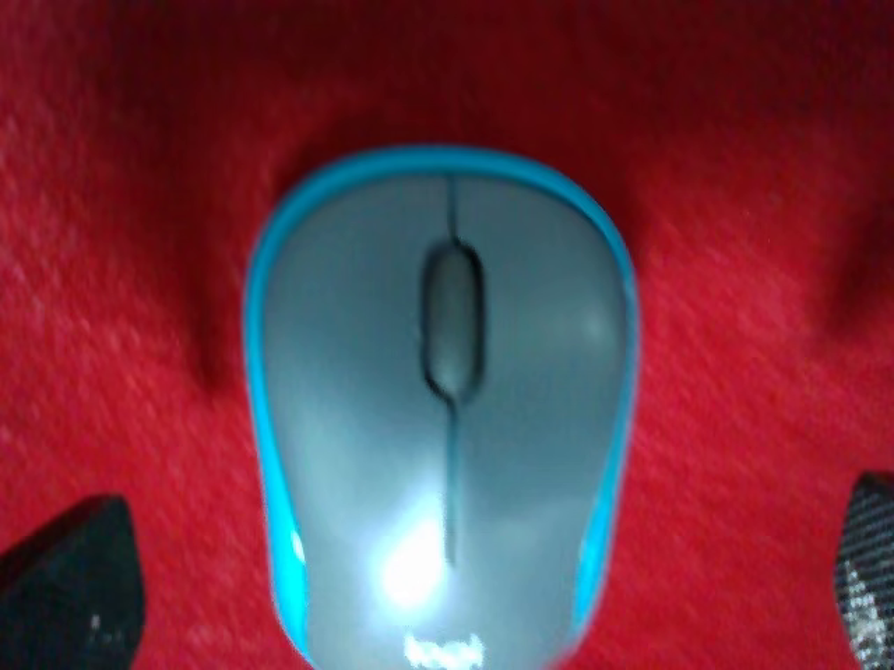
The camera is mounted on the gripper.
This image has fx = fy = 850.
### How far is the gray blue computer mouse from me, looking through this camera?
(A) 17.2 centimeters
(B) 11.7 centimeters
B

